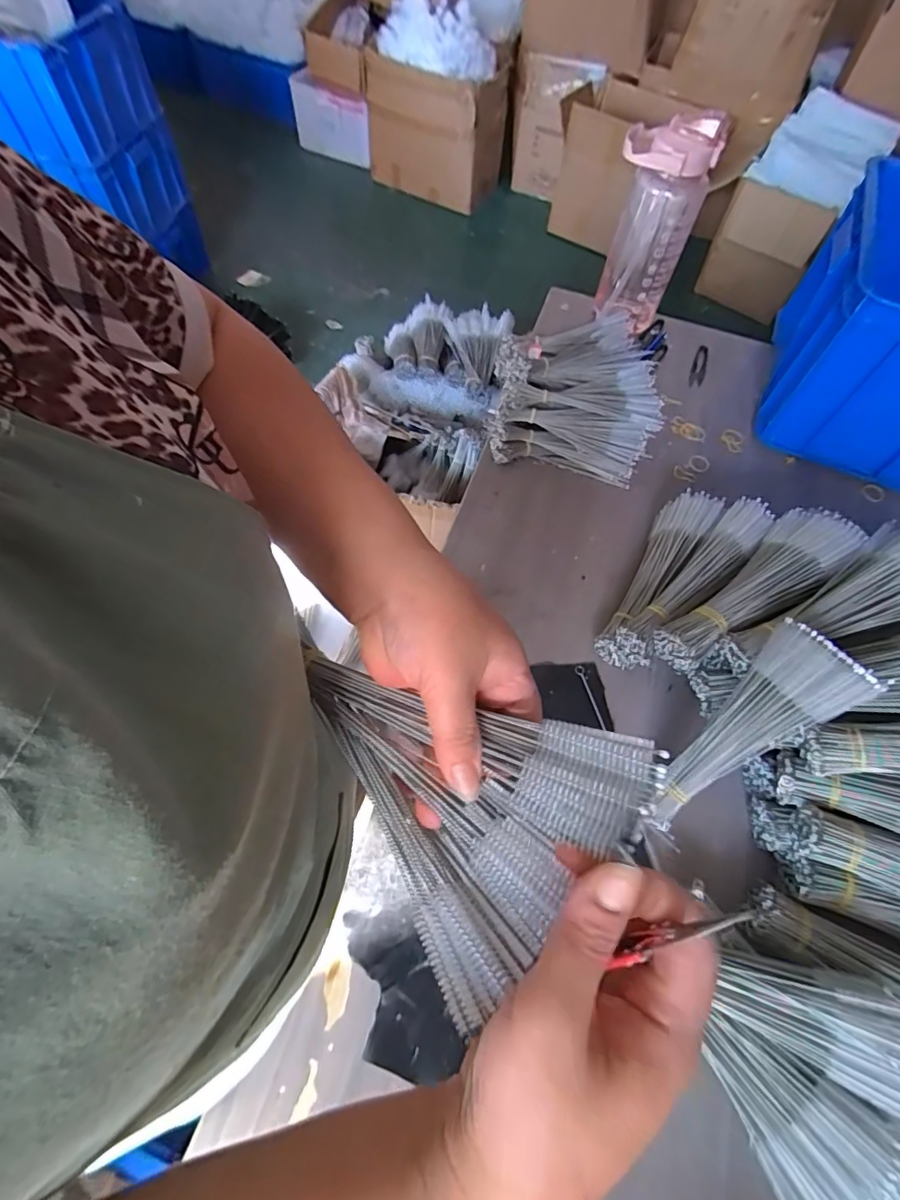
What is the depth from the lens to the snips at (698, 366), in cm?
92.0
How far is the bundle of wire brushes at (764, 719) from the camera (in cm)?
49.8
